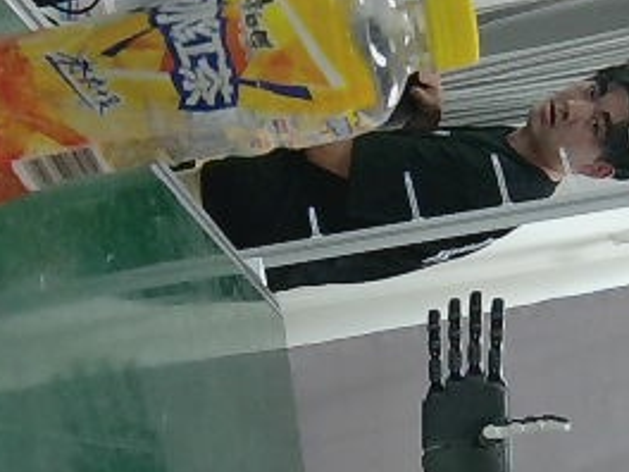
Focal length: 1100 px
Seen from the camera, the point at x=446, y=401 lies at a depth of 107.6cm.
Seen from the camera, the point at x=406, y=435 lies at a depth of 177.5cm.
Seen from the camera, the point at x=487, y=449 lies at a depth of 104.9cm.
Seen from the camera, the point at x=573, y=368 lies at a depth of 175.5cm.
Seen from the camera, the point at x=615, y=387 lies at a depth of 173.6cm.
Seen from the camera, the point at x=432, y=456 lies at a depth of 106.5cm.
